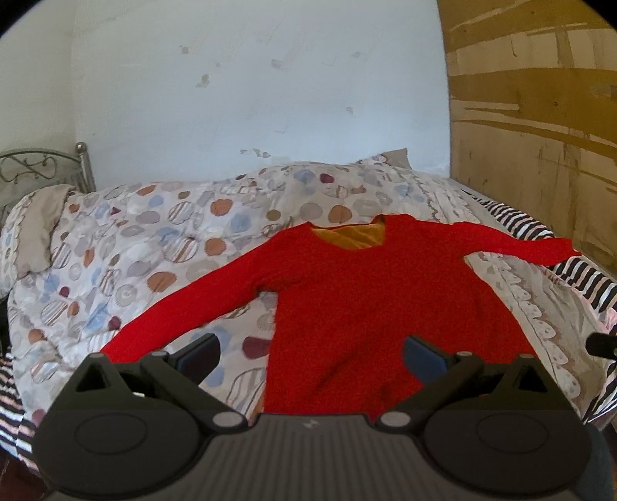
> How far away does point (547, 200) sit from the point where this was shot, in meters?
0.767 meters.
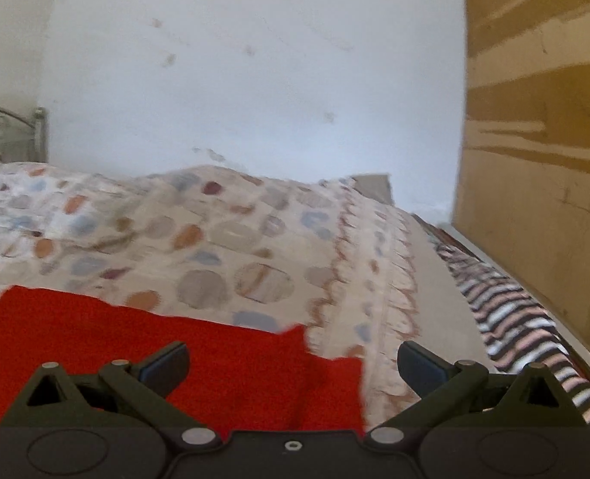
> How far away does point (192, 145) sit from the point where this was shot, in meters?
1.408 meters.
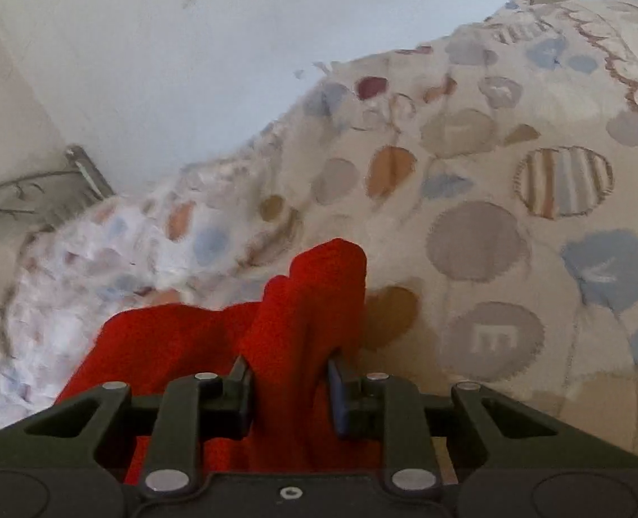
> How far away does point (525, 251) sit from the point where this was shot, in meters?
0.247 meters.
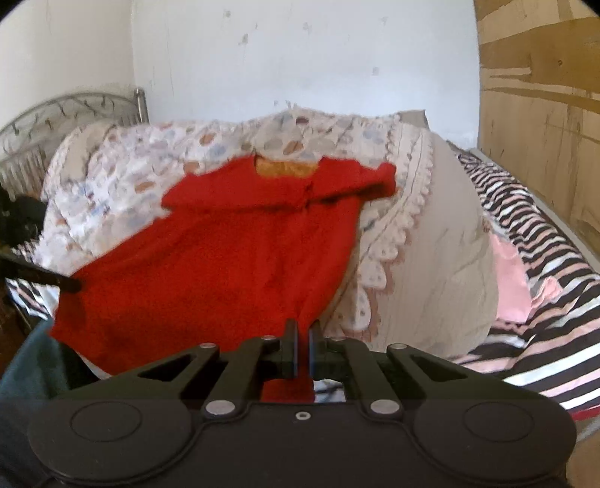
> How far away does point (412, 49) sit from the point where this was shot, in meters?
1.114 meters.
